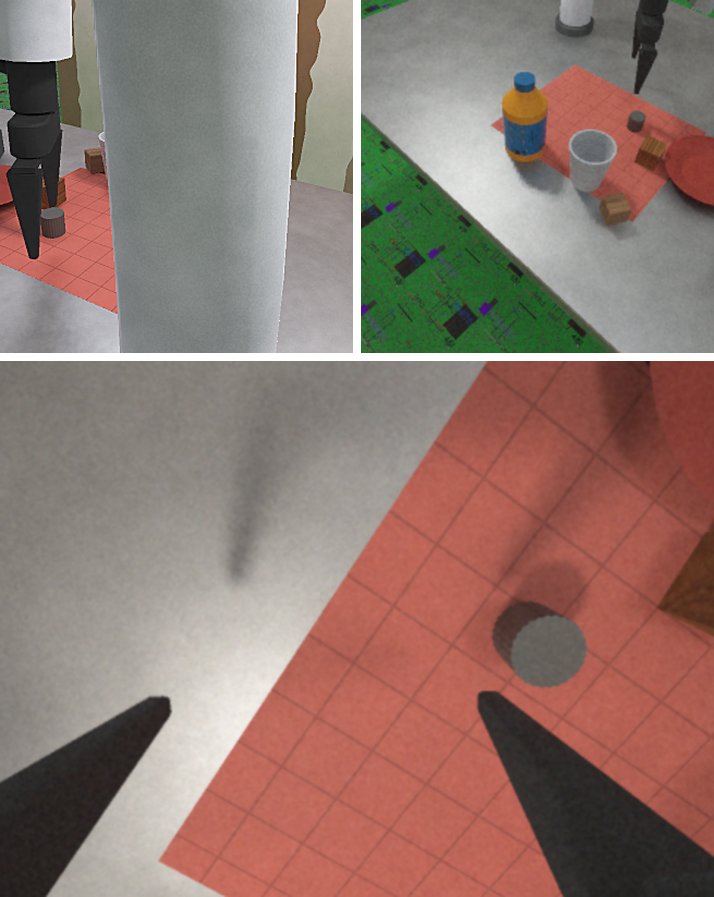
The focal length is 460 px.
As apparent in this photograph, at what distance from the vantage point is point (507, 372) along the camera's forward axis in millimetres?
168

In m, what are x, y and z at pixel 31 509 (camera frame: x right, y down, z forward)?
(-0.130, -0.047, 0.185)

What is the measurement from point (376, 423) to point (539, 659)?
10.7 centimetres

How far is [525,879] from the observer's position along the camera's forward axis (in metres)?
0.223

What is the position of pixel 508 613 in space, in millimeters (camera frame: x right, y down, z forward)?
(61, -6, 184)

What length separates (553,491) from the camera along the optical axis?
178 millimetres

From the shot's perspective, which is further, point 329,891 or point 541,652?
point 329,891

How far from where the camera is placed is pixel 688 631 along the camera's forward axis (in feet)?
0.624

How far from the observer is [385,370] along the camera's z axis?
16.9cm

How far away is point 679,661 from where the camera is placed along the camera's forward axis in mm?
193

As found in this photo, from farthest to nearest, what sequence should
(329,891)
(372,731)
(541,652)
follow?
(329,891) → (372,731) → (541,652)

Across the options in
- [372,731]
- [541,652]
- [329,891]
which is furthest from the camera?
[329,891]

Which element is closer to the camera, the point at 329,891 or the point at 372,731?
the point at 372,731

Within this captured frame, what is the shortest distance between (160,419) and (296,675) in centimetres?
11.2

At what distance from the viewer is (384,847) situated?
0.221m

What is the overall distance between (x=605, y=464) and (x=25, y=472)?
0.737 ft

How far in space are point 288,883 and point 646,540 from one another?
22.5cm

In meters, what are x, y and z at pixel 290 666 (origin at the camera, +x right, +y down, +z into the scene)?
(-0.029, 0.016, 0.199)

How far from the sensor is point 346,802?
8.46 inches

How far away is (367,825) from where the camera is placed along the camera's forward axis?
218 mm

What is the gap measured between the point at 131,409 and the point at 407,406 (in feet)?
0.340

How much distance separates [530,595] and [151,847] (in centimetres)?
21.3
